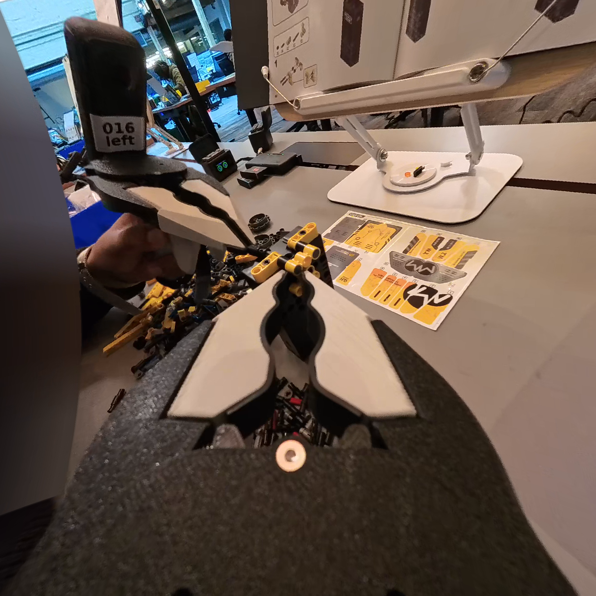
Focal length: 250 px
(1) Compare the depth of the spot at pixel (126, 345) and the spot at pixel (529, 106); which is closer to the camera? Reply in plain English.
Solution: Closer: the spot at pixel (126, 345)
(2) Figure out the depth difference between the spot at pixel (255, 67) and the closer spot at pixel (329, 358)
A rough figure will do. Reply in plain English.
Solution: Estimated 27 centimeters.
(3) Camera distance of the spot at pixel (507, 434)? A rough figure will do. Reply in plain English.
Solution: Estimated at 15 centimeters.
